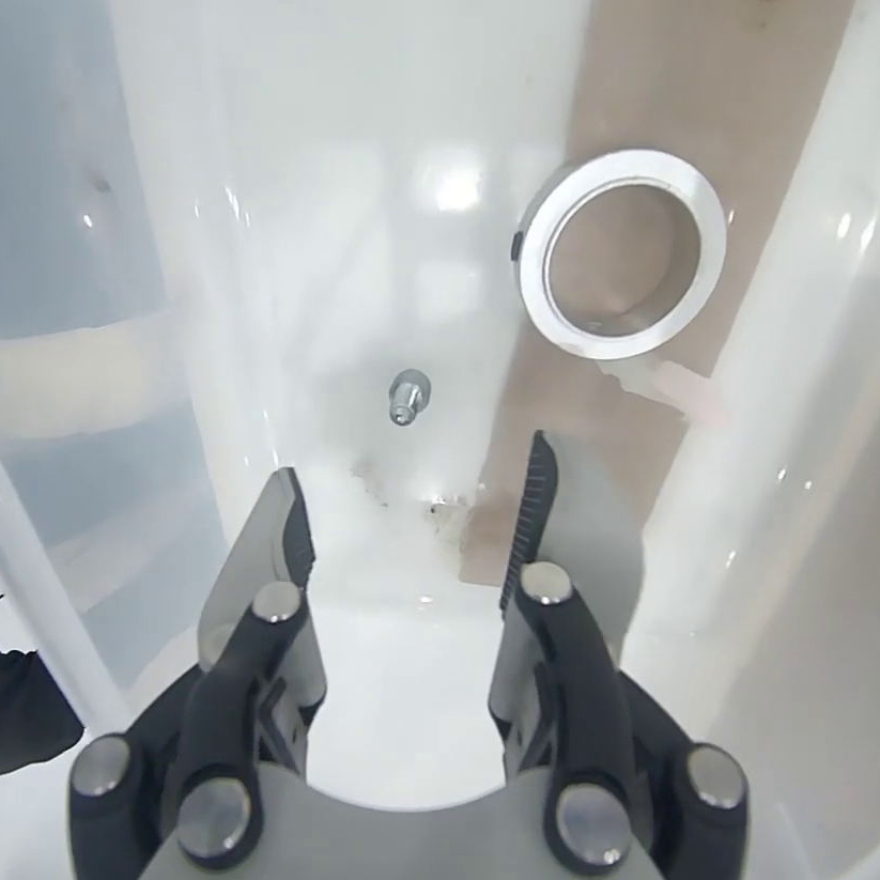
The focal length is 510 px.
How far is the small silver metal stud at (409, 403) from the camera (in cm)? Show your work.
True span ≈ 1.7 cm
Opposite edges: (409, 369), (409, 425)
Span in pixels = 425 - 369 = 56 px
Distance = focal length × true span / span in pixels = 510 × 1.7 / 56 = 15.5 cm
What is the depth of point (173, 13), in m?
0.110
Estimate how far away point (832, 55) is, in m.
0.110
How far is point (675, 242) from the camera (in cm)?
13.4
